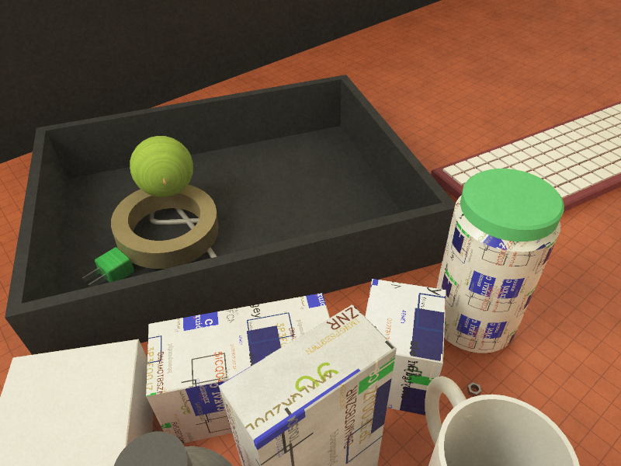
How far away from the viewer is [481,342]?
0.42m

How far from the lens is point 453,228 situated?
0.38 m

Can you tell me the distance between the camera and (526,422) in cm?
29.4

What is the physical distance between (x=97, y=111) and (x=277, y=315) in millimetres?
583

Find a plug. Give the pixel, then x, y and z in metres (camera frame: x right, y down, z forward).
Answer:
[110,267], at (-0.200, 0.035, 0.493)

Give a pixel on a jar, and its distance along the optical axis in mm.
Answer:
(496, 255), 353 mm

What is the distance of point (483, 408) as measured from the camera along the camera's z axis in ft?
0.98

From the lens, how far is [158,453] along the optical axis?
203 mm

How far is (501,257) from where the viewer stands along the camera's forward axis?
0.35m

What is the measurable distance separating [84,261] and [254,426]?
1.229 feet

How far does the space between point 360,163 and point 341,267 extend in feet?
0.71

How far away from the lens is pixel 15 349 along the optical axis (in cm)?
45.4

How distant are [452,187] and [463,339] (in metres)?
0.23

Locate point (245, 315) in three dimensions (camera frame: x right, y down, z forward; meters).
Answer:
(-0.050, 0.063, 0.378)

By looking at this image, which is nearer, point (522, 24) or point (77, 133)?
point (77, 133)

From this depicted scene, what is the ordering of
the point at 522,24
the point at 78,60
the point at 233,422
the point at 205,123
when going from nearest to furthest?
the point at 233,422, the point at 205,123, the point at 78,60, the point at 522,24

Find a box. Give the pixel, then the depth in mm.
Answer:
[411,336], 360 mm

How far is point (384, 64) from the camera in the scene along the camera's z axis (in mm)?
871

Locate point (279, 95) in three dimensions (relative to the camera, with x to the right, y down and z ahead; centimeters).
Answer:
(-4.2, -18.3, 65.6)

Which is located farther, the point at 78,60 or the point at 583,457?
the point at 78,60
